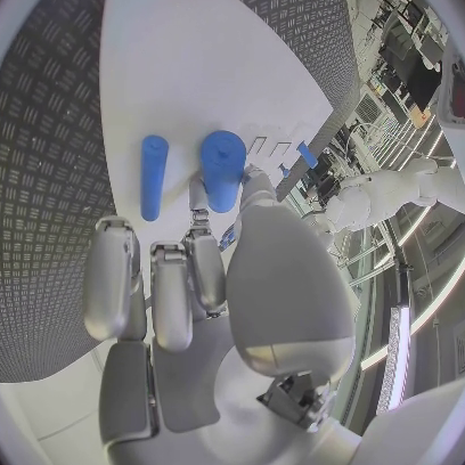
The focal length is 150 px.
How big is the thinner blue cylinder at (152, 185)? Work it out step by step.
Actual size ~ 5.0 cm
Edge pixels: (151, 221), (155, 136)
Apparent size = sqrt((155 - 151)**2 + (221 - 136)**2) = 85 px
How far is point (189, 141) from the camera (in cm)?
9.8
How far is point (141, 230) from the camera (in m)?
0.132
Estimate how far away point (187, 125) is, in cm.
8.7
